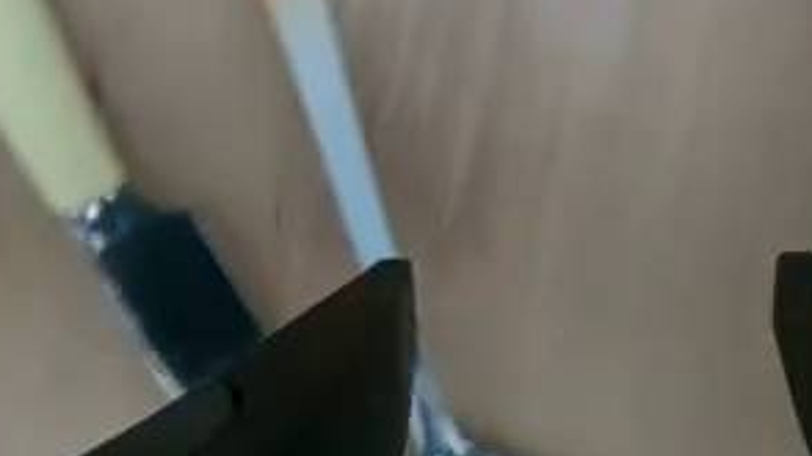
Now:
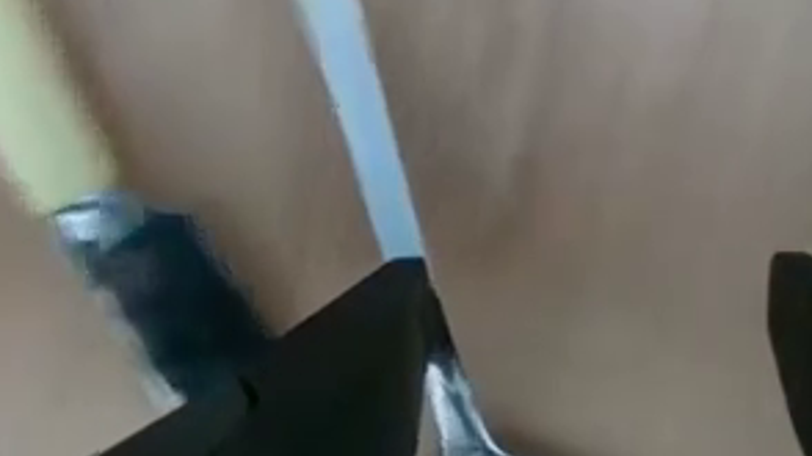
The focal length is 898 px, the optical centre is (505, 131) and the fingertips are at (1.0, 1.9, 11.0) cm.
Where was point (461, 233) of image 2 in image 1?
[425, 239]
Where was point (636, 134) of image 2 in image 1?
[571, 154]
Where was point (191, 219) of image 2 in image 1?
[191, 218]
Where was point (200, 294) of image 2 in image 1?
[199, 284]
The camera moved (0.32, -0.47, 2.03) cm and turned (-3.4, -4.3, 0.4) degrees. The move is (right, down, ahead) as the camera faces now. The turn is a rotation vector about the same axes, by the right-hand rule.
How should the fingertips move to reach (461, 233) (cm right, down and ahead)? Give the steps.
Match in image 1: (425, 239)
Lens distortion: small
Corrected for the turn = (425, 239) rotated by (3.4, 4.3, -0.4) degrees = (493, 185)
Shift in y = 185 - 233 = -48 px
Pixels from centre = 185 - 131 = 54 px
Depth = (focal length × move down - pixels from centre × move ahead) / shift = (898 × (-0.47) - 54 × 2.03) / (-48) = (-422.06 - 109.62) / (-48) = -531.68 / (-48) = 11.1 cm
Right of the camera = (x - centre x) × depth / focal length = (461 - 505) × 11.1 / 898 = -0.5 cm
Down from the camera = (y - centre y) × depth / focal length = (233 - 131) × 11.1 / 898 = 1.3 cm
From the fingertips = (right, down, depth) - fingertips = (-0.5, 1.3, 11.1) - (1.0, 1.9, 11.0) = (-1.5, -0.6, 0.1) cm
Between the fingers? yes
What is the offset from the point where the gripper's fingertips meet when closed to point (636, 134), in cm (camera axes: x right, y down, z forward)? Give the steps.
Match in image 1: (571, 154)
Lens distortion: small
Corrected for the turn = (571, 154) rotated by (3.4, 4.3, -0.4) degrees = (639, 100)
Shift in y = 100 - 134 = -34 px
Pixels from centre = 100 - 131 = -31 px
Depth = (focal length × move down - pixels from centre × move ahead) / shift = (898 × (-0.47) - (-31) × 2.03) / (-34) = (-422.06 - (-62.93)) / (-34) = -359.13 / (-34) = 10.6 cm
Right of the camera = (x - centre x) × depth / focal length = (636 - 505) × 10.6 / 898 = 1.5 cm
Down from the camera = (y - centre y) × depth / focal length = (134 - 131) × 10.6 / 898 = 0.0 cm
From the fingertips = (right, down, depth) - fingertips = (1.5, 0.0, 10.6) - (1.0, 1.9, 11.0) = (0.5, -1.9, -0.4) cm
Between the fingers? no
